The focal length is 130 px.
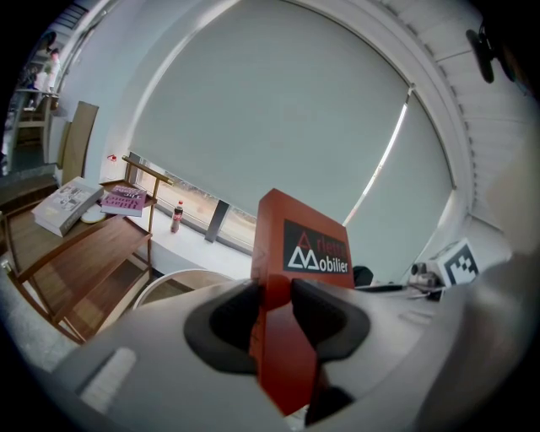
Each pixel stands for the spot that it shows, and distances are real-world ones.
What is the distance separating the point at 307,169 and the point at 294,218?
69.3 centimetres

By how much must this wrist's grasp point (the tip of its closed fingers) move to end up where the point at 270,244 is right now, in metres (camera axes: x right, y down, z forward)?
(-0.011, -0.029, -0.002)

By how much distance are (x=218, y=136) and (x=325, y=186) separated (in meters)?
0.72

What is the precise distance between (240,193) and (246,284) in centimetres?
71.5

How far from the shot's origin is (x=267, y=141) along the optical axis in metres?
0.66

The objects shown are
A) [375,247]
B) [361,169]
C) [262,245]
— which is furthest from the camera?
[375,247]

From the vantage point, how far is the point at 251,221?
3.373 ft

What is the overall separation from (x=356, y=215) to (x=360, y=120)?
69.0 centimetres

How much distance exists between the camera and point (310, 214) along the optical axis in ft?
0.46

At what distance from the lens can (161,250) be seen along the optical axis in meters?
0.61

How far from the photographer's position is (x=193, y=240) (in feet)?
2.64

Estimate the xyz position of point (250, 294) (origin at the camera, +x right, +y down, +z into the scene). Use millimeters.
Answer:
(-18, 57, 83)

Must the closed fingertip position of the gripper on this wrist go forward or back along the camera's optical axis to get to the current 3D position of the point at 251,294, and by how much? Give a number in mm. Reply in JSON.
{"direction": "back", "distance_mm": 25}

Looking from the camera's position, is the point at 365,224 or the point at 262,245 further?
the point at 365,224

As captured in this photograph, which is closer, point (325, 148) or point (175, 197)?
point (325, 148)

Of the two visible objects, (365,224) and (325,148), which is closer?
(325,148)

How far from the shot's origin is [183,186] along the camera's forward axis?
2.857 feet

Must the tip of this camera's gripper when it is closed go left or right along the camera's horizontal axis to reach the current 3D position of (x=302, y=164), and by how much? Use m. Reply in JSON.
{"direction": "right", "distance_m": 0.161}

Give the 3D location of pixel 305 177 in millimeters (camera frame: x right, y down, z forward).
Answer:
(189, -235, 748)

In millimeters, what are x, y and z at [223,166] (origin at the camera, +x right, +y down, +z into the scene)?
(-300, -289, 685)

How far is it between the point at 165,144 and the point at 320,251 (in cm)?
100.0

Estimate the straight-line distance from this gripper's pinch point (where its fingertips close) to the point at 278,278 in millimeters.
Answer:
9

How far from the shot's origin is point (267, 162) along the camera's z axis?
0.70m

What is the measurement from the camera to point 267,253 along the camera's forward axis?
0.345ft

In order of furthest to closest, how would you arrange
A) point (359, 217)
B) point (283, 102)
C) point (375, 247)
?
point (375, 247) → point (359, 217) → point (283, 102)

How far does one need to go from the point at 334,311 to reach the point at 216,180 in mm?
802

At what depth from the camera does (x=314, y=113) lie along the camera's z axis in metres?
0.61
